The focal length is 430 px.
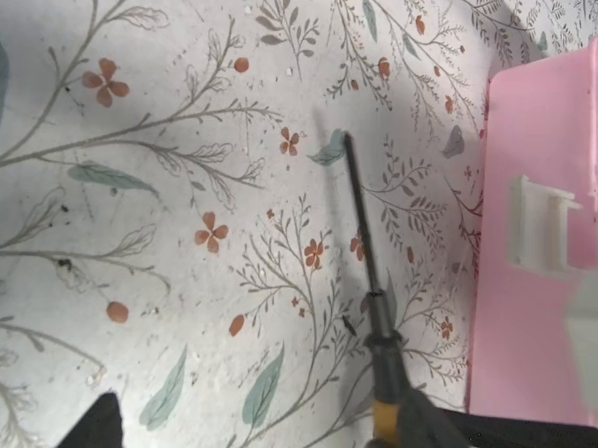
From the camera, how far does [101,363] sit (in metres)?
0.135

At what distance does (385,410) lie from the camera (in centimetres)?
19.8

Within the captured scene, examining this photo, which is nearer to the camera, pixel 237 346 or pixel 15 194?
pixel 15 194

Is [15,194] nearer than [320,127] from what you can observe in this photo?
Yes

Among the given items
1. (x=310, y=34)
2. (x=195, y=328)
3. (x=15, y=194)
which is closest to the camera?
(x=15, y=194)

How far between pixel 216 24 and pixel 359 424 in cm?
19.0

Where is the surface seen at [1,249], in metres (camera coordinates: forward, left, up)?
(0.113, 0.082, -0.006)

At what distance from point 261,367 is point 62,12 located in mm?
142

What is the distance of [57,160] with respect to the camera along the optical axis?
0.399 feet

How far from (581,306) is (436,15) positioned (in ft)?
0.727

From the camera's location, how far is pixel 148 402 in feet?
0.484

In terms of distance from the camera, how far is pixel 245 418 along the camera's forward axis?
0.178 metres

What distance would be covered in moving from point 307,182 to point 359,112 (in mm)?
54

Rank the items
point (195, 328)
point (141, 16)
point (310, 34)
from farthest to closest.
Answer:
1. point (310, 34)
2. point (195, 328)
3. point (141, 16)

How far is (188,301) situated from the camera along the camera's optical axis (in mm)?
157

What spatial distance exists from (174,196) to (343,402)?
131mm

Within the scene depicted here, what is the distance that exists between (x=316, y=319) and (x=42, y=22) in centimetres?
15.6

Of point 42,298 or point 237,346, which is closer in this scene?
point 42,298

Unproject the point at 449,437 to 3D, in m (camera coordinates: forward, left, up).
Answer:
(0.086, -0.026, -0.035)

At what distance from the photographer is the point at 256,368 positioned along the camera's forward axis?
18.2cm

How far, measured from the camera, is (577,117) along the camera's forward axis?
0.289 meters

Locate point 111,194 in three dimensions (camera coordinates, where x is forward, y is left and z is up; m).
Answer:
(0.134, 0.061, 0.009)

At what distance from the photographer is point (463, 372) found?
0.313 m
